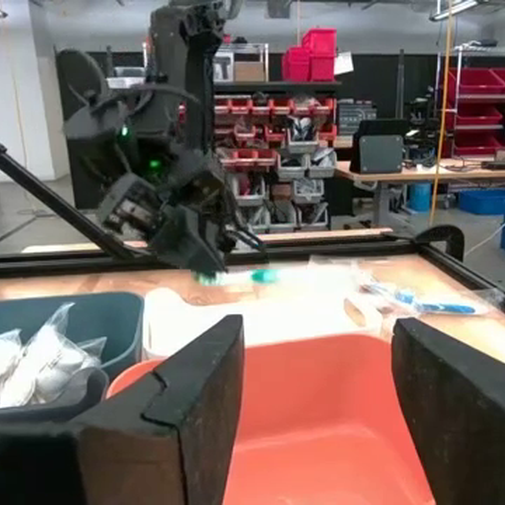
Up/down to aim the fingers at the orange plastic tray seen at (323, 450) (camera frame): Down.
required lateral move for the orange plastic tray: Right.
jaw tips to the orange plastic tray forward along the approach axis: 189 mm.
